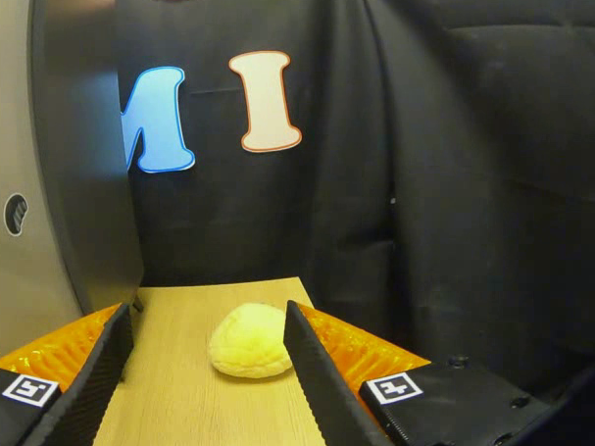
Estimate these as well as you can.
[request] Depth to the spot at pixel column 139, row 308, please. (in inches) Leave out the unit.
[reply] 25.2
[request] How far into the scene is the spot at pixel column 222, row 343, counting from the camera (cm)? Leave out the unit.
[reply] 45.2
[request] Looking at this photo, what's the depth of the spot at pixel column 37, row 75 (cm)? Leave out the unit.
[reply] 20.0
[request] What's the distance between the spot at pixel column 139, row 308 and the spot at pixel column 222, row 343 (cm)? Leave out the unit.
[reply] 30.8
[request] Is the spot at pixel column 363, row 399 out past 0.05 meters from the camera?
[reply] Yes.
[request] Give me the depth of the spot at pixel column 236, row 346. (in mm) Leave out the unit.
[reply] 443
